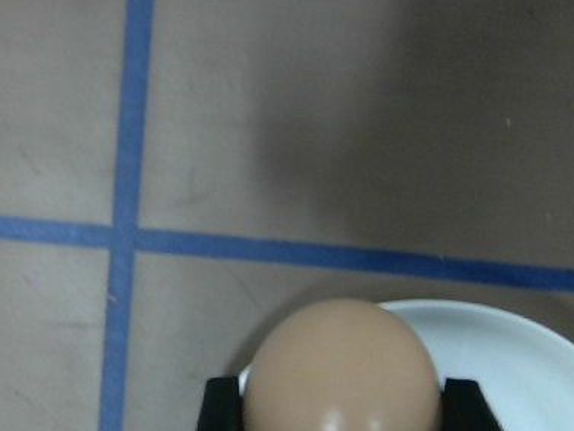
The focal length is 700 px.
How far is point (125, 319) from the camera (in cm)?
28.0
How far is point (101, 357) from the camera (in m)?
0.28
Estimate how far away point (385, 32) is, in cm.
25.4
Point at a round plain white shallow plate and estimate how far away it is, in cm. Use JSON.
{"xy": [558, 405], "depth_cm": 27.5}
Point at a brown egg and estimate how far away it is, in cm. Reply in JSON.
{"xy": [340, 390], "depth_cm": 13.6}
